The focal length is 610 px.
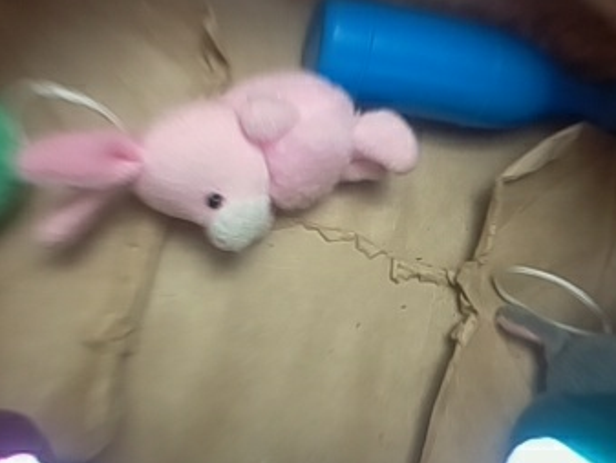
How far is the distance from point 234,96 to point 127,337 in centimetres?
9.1

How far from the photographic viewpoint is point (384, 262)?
0.230 meters

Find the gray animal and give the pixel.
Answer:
(602,348)

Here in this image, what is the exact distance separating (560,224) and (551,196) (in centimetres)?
1.1

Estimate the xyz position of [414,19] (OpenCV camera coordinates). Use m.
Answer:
(0.038, -0.075, 0.215)

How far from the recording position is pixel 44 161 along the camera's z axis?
0.165 metres

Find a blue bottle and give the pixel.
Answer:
(456,61)

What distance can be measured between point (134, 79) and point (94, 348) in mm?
98

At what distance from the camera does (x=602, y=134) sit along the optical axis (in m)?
0.245

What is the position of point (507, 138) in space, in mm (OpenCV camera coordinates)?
(80, -37, 246)

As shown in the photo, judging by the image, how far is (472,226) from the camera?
239 millimetres

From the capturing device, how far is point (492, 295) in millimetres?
233

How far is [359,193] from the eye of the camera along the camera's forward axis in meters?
0.231

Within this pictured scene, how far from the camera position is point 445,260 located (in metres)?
0.235

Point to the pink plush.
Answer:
(254, 154)

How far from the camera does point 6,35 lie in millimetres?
207

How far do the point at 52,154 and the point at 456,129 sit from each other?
0.503ft
